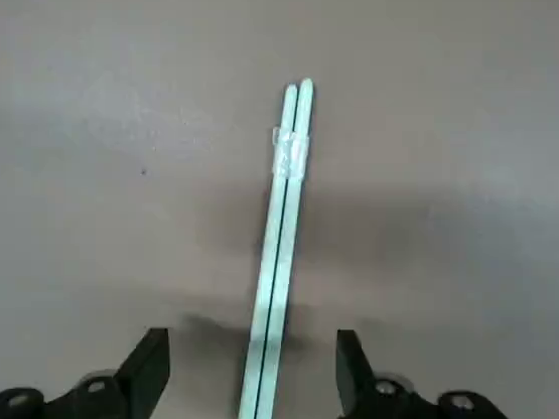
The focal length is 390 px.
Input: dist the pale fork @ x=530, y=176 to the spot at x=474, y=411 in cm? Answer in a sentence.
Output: I don't see the pale fork anywhere in the frame.
Input: Has the chopsticks @ x=275, y=262 got more than 29 cm of space between it and the camera? (Y/N)
Output: N
